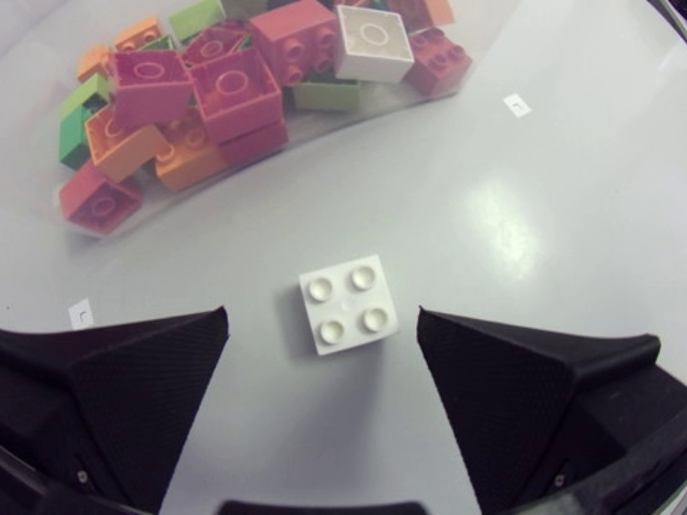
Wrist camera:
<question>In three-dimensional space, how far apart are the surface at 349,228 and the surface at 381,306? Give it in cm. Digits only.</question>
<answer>4.4</answer>
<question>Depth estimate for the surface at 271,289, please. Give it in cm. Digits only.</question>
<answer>13.8</answer>
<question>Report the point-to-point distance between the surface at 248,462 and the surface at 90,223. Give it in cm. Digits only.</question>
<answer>13.2</answer>
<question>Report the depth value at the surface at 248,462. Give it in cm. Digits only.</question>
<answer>12.1</answer>
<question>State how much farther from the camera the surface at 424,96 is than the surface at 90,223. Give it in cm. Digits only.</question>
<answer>3.6</answer>
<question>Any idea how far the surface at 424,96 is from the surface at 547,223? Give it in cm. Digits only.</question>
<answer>9.4</answer>
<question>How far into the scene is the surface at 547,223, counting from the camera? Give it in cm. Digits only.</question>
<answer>14.8</answer>
